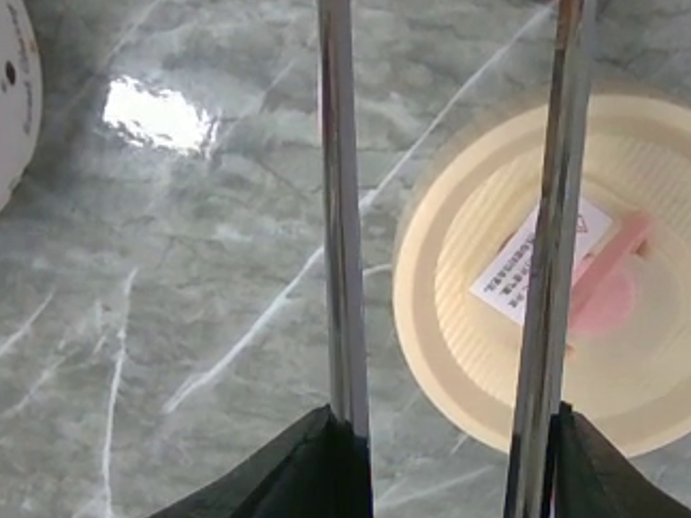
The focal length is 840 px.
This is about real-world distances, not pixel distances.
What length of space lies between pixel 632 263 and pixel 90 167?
155 mm

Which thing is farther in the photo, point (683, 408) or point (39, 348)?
point (39, 348)

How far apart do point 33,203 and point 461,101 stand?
12.6 centimetres

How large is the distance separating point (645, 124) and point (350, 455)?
13.0cm

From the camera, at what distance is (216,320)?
0.873 feet

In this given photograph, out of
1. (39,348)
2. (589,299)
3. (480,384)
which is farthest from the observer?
(39,348)

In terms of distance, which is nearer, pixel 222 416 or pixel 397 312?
pixel 397 312

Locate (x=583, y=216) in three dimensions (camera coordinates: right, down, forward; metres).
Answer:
(0.065, -0.012, 0.225)

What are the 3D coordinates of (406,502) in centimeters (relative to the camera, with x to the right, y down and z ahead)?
(2.1, 8.4, 28.7)

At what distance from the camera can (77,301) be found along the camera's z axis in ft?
0.876

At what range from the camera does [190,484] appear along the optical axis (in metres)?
0.289

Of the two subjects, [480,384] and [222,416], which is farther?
[222,416]

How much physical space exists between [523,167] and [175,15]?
0.100 metres

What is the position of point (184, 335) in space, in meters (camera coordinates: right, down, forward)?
(-0.049, 0.024, 0.269)

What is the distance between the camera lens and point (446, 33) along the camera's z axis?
0.755ft

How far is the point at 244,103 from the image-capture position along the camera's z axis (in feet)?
0.792

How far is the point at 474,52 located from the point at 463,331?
7.9cm

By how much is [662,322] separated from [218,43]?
5.83 inches

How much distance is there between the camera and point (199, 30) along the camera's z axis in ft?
0.772

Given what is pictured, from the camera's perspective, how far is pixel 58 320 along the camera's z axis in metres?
0.270

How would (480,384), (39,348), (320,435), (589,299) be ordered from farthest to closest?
(39,348) > (480,384) > (589,299) > (320,435)

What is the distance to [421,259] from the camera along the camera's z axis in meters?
0.235

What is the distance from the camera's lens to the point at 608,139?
0.221 m
